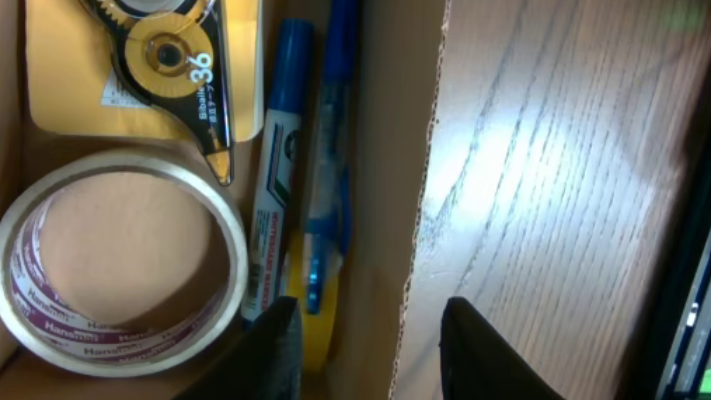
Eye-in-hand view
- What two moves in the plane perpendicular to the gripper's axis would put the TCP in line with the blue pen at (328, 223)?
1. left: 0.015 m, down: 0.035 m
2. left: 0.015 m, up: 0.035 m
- 1
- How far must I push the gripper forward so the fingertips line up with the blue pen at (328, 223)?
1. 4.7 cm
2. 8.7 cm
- 2
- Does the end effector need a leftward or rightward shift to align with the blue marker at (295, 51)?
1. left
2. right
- 1
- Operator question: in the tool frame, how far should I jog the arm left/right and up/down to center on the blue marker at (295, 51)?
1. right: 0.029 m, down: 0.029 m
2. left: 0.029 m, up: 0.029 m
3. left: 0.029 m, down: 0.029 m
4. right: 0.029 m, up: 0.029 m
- 2
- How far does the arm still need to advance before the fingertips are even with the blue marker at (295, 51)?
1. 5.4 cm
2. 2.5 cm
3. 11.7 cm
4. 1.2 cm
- 3
